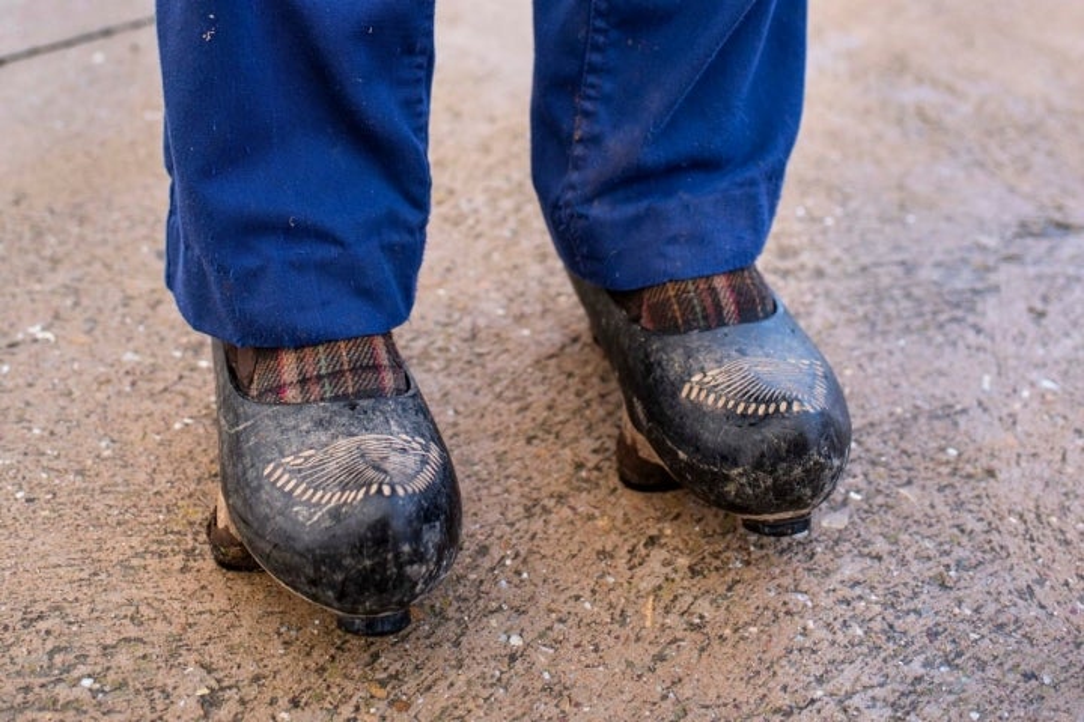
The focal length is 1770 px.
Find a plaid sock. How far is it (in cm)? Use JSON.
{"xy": [321, 370], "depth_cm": 84.0}
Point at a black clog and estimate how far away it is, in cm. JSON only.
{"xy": [337, 501], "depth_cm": 78.2}
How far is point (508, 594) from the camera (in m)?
0.872
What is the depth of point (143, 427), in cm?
97.1
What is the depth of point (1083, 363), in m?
1.075
